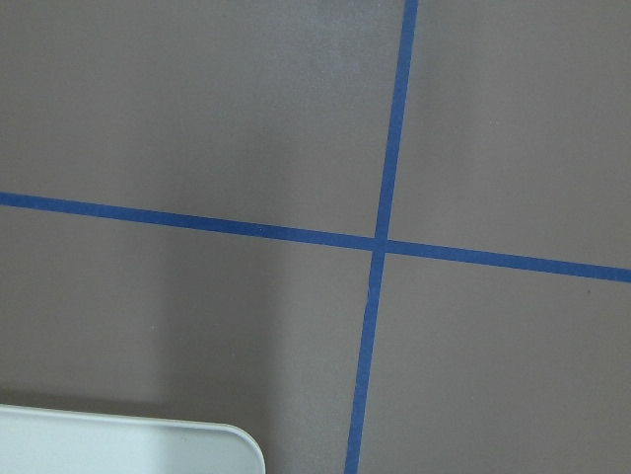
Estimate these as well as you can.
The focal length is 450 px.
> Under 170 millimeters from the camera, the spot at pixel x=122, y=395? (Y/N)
N
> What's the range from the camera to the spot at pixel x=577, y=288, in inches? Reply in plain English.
The depth of the spot at pixel x=577, y=288 is 13.8 inches.
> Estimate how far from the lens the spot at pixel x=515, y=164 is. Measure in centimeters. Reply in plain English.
From the lens, the spot at pixel x=515, y=164 is about 34.9 centimeters away.
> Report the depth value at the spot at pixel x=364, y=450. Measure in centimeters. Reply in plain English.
Relative to the camera, the spot at pixel x=364, y=450 sits at a depth of 35.4 centimeters.
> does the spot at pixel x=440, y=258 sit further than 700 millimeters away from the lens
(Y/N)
N
